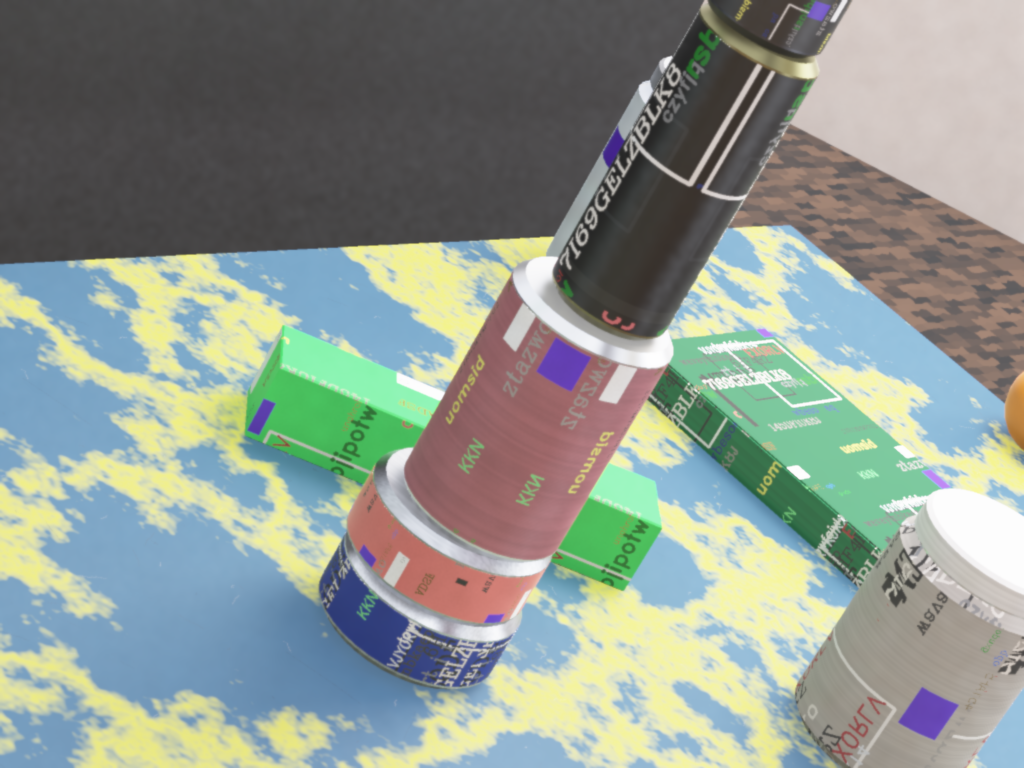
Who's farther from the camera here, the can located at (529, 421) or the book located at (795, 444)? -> The book, it's more distant.
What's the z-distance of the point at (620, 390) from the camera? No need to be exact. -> About 46 inches.
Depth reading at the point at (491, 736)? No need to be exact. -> 48 inches.
